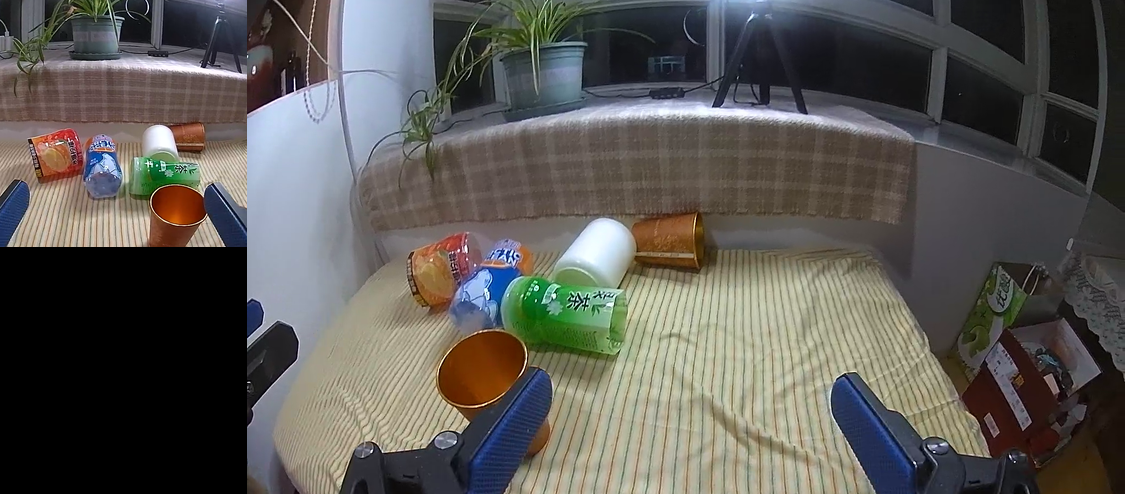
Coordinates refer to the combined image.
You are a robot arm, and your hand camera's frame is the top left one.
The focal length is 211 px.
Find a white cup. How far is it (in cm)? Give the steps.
Location: (159, 142)
Edge pixels: (142, 143), (175, 143)
Apparent size = 175 − 142 = 33 px
Physical size ≈ 6.7 cm
Distance = focal length × physical size ÷ apparent size = 211 × 6.7 ÷ 33 = 42.8 cm
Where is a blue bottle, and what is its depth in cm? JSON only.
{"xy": [102, 169], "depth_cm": 32.2}
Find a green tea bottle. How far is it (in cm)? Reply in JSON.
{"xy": [164, 174], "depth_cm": 32.9}
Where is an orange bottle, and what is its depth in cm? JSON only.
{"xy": [58, 159], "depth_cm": 36.4}
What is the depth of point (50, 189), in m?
0.361
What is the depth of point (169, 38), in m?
1.137
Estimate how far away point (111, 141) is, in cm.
41.6
